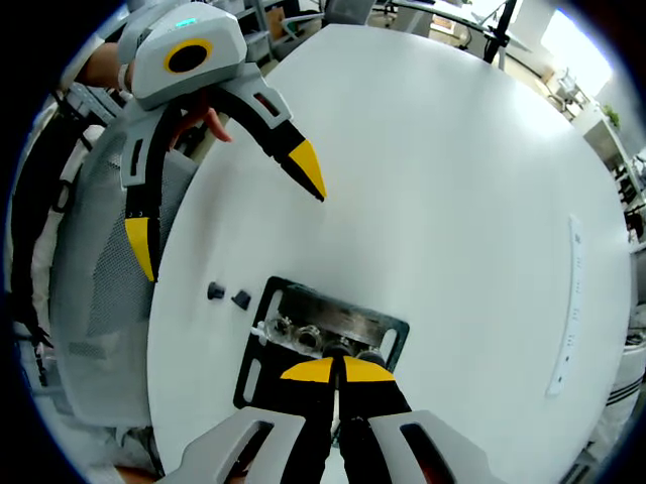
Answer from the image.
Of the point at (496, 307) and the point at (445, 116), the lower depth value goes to the point at (496, 307).
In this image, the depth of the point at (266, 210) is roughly 215 millimeters.
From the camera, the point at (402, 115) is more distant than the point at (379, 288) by 38 millimeters.
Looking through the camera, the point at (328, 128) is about 231 millimeters away.
